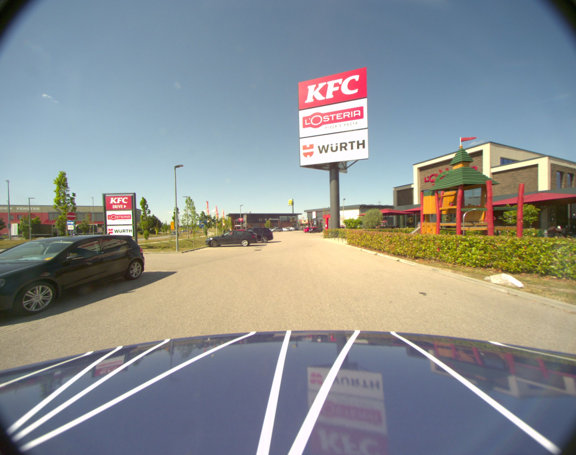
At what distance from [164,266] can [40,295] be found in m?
5.54

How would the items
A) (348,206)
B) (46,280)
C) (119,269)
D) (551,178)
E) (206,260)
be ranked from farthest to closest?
1. (348,206)
2. (551,178)
3. (206,260)
4. (119,269)
5. (46,280)

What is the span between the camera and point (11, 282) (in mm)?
3725

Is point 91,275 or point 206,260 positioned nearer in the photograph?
point 91,275

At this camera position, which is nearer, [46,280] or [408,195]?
[46,280]

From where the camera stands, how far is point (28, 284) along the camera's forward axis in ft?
12.6

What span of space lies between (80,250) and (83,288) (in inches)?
36.8

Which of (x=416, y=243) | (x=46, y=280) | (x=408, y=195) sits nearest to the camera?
(x=46, y=280)

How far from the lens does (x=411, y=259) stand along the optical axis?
8171 millimetres

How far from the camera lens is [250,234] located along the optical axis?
18.2 metres

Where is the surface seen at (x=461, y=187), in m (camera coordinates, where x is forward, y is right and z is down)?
(8.86, 7.52, -1.86)

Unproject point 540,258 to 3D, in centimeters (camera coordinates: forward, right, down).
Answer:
(537, 668, 76)

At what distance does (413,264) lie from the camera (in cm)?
774

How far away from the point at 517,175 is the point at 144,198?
43087mm

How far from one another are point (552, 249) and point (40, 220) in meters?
98.4

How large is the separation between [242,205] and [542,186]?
35049mm

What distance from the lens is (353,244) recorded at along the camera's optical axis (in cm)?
1476

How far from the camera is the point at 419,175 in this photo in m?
27.1

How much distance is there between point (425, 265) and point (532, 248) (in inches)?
108

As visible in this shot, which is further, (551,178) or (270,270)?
(551,178)

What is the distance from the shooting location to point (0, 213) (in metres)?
70.8

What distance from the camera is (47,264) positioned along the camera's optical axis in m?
4.44

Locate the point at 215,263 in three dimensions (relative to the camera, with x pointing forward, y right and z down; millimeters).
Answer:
(10094, -3650, 1702)
